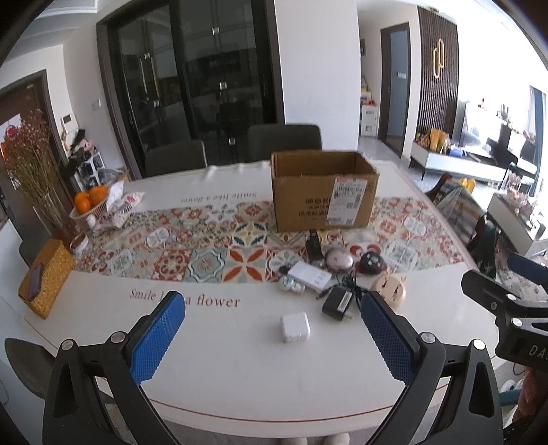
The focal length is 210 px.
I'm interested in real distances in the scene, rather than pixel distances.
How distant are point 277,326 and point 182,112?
1844 millimetres

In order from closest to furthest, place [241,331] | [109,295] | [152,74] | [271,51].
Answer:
[241,331] < [109,295] < [271,51] < [152,74]

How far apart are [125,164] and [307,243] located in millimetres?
2083

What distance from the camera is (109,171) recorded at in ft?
5.288

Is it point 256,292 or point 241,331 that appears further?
point 256,292

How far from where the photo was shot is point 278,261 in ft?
1.478

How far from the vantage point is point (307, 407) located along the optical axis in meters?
0.221

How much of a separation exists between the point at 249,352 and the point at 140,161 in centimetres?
216.8

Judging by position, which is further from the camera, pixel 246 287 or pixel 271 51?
pixel 271 51

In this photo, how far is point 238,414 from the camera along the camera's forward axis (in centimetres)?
21.6

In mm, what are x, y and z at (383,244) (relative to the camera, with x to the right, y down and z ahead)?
(263, 51, 460)

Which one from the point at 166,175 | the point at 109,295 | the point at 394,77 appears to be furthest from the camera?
the point at 394,77

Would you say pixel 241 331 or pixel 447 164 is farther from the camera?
pixel 447 164

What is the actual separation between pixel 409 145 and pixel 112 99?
343.0cm

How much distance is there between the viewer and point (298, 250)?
472mm

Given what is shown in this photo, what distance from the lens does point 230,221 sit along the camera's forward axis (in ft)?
1.882

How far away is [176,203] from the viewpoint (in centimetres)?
68.0

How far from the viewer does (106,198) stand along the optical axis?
0.594m

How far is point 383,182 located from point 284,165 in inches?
15.33

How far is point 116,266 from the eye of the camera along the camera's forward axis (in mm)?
466

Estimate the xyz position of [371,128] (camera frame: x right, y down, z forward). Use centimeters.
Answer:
(175.1, -171.6, 329.2)

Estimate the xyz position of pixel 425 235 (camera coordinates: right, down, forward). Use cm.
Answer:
(40.7, 2.9, 46.7)

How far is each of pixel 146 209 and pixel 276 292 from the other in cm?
58.3
